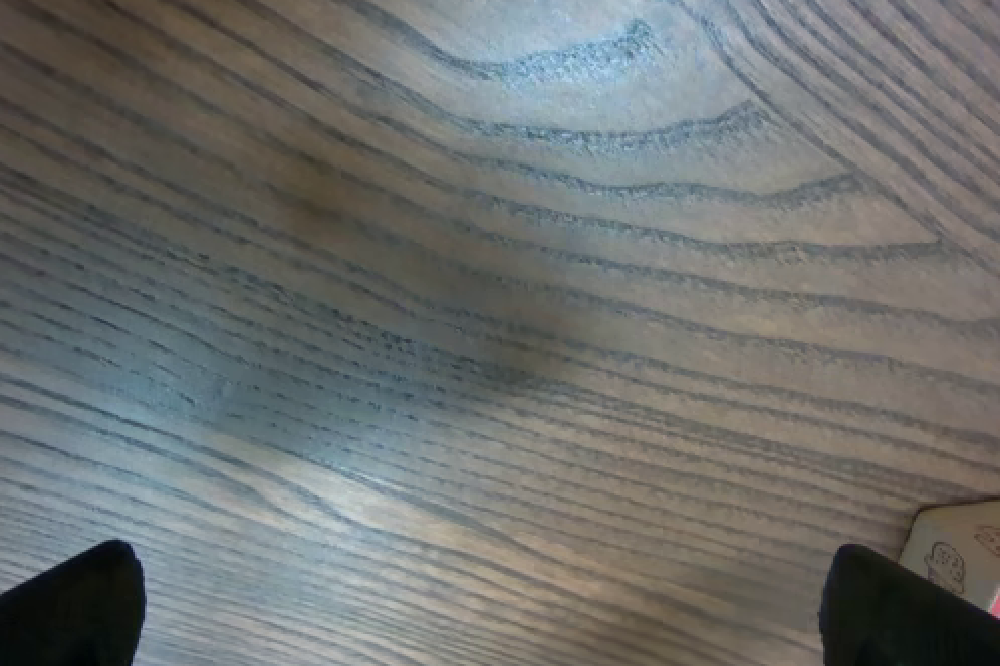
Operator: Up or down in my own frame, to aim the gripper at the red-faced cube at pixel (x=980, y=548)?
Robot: Down
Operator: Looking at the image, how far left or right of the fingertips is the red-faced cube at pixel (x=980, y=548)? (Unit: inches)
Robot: Right: 5.8 inches
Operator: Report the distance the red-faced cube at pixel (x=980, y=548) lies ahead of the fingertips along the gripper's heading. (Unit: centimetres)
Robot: About 7.1 centimetres
